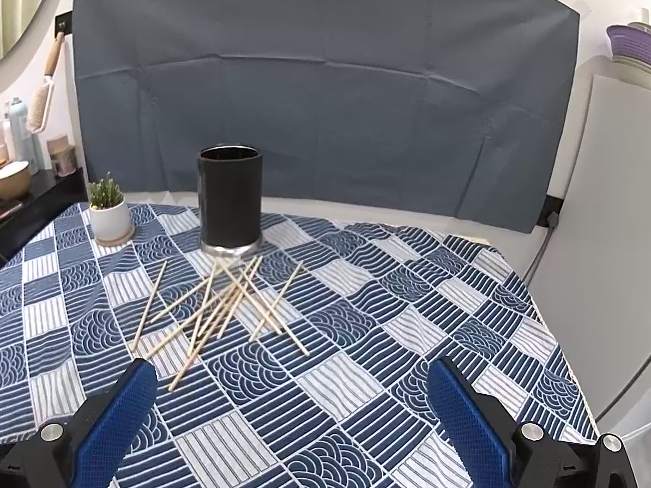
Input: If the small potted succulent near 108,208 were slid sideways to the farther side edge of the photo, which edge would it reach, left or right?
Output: Right.
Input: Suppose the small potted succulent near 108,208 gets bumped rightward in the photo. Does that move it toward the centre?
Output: Yes.
